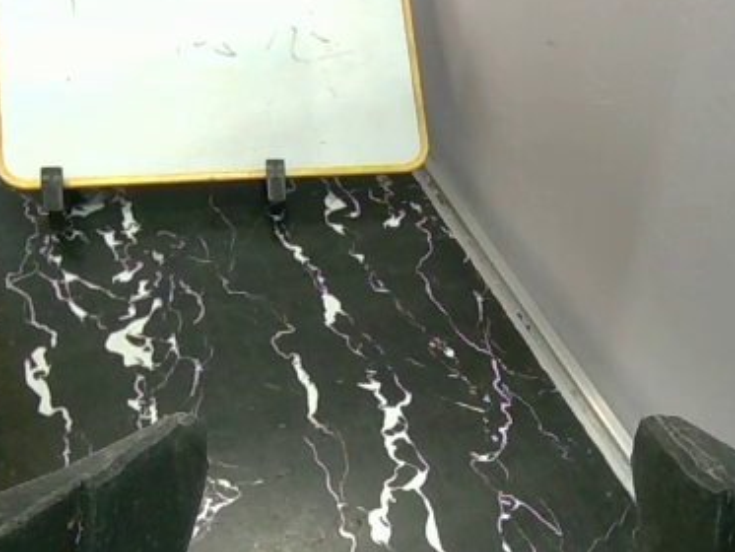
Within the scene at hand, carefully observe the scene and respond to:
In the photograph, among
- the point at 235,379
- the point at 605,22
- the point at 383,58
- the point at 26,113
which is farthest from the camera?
the point at 383,58

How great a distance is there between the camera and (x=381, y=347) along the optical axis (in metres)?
0.495

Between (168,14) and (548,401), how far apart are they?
38.5 cm

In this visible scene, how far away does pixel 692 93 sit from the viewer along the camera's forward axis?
37.0 cm

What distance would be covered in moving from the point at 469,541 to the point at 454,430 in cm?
7.1

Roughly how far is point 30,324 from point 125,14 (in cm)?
23.4

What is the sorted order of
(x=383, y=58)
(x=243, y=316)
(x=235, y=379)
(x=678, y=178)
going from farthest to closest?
1. (x=383, y=58)
2. (x=243, y=316)
3. (x=235, y=379)
4. (x=678, y=178)

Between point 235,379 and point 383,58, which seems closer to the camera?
point 235,379

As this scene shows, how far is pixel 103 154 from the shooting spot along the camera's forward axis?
56.2cm

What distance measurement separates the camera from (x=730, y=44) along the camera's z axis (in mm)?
340

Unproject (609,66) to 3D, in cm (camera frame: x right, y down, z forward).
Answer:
(13.6, -11.7, 43.1)

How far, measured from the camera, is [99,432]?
0.442 meters

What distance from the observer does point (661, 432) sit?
0.412 ft

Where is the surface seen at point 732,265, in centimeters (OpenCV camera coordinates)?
(18.1, -0.6, 36.8)

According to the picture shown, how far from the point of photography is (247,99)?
587mm

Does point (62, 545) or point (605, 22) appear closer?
point (62, 545)

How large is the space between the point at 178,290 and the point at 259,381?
0.093 meters

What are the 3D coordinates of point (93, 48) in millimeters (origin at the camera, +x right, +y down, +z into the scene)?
(-189, -157, 578)

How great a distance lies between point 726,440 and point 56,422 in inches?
14.62

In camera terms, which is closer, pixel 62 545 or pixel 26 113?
pixel 62 545

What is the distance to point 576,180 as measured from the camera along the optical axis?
1.610ft

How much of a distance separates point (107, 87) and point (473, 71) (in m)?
0.262

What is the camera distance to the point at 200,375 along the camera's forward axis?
474 millimetres
